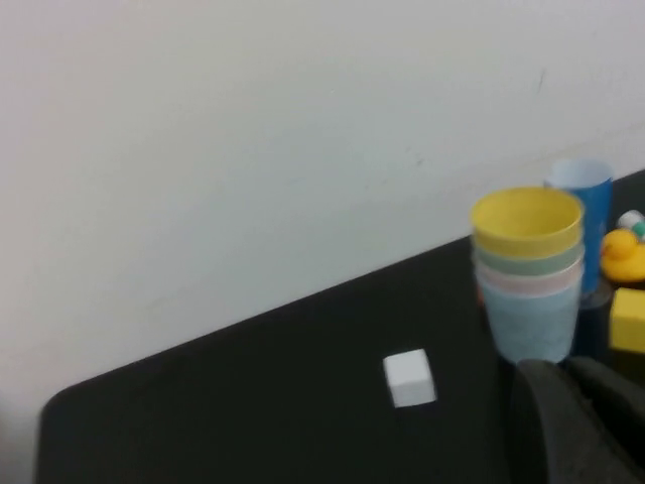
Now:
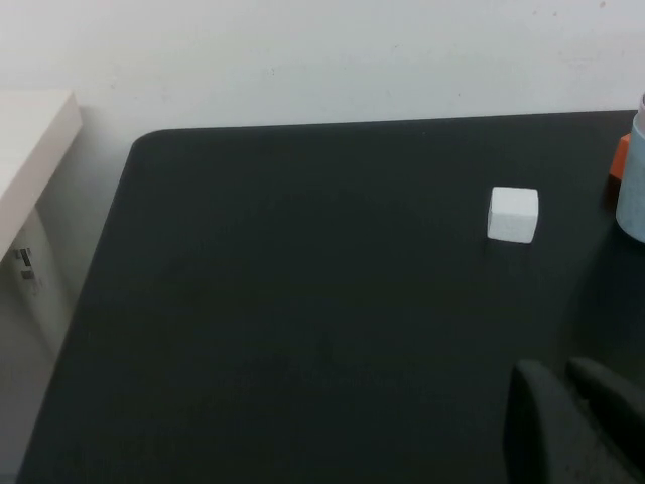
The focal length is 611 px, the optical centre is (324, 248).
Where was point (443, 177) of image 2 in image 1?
[342, 354]
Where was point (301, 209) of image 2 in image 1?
[219, 434]
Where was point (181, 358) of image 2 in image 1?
out of view
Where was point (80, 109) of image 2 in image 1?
out of view
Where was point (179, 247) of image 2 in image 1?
out of view
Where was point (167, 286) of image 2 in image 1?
out of view
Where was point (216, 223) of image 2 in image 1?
[139, 481]
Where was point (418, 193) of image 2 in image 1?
[323, 378]
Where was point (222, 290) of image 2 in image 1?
out of view
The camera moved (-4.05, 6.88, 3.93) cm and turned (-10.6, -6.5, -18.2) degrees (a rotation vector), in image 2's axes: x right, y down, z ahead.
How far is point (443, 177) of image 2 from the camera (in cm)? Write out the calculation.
Same point in image 1: (342, 354)
Lens distortion: small
Corrected for the turn = (342, 354) rotated by (10.6, 6.5, 18.2) degrees = (394, 253)
Shift in y = 253 - 177 = 76 px
Pixels from centre = 253 - 248 = 5 px
Depth = (focal length × move down - pixels from centre × move ahead) / shift = (611 × 6.88 - 5 × 3.93) / 76 = (4203.68 - 19.65) / 76 = 4184.03 / 76 = 55.1 cm
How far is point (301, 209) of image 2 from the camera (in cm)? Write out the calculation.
Same point in image 1: (219, 434)
Lens distortion: small
Corrected for the turn = (219, 434) rotated by (10.6, 6.5, 18.2) degrees = (258, 287)
Shift in y = 287 - 209 = 78 px
Pixels from centre = 287 - 248 = 39 px
Depth = (focal length × move down - pixels from centre × move ahead) / shift = (611 × 6.88 - 39 × 3.93) / 78 = (4203.68 - 153.27) / 78 = 4050.41 / 78 = 51.9 cm
